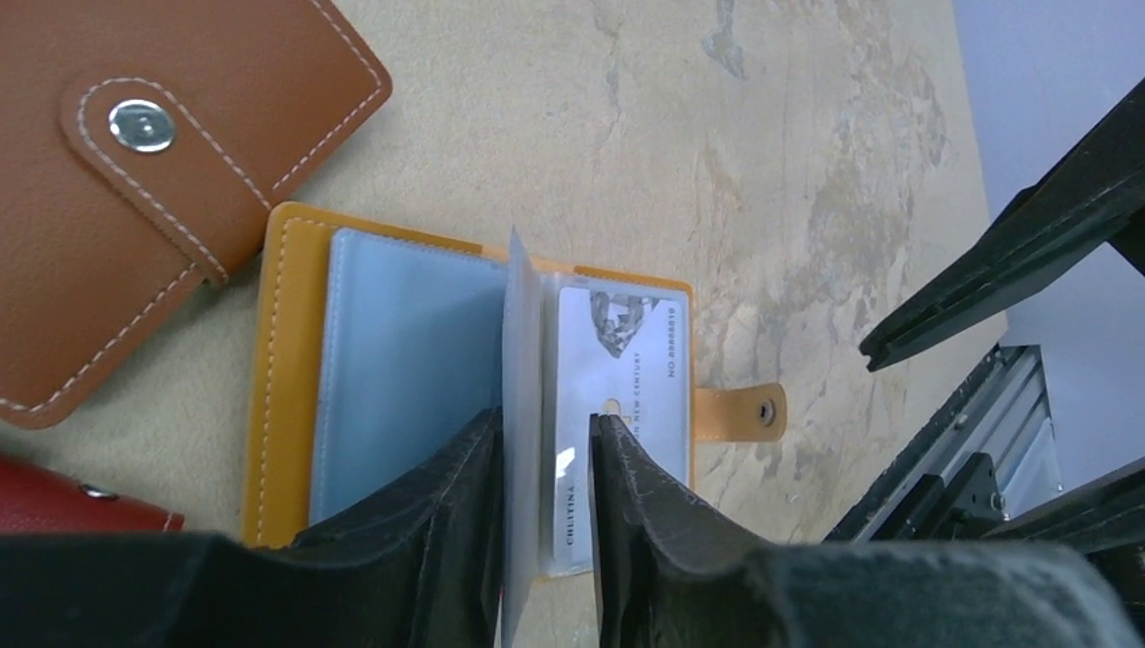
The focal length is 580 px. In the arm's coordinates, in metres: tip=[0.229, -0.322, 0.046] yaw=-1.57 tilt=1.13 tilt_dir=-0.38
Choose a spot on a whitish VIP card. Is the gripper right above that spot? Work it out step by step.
Whitish VIP card: at (621, 330)
Spot straight below the gripper: (520, 422)
Gap right in the image ≈ 0.047 m
Gap up in the image ≈ 0.031 m
Image right, in the arm's axes = (cos(yaw), sin(yaw)) = (cos(-1.57), sin(-1.57)) = (0.001, -1.000)
Image up, in the arm's axes = (-sin(yaw), cos(yaw)) = (1.000, 0.001)
Move = gap right × image right + gap up × image up = 0.047 × (0.001, -1.000) + 0.031 × (1.000, 0.001) = (0.031, -0.047) m
New position = tip + move = (0.229, -0.322) + (0.031, -0.047) = (0.260, -0.369) m
Distance to move = √(0.031² + (-0.047)²) = 0.056 m
Lined up (within 0.02 m)? 0.056 ≥ 0.02, so no
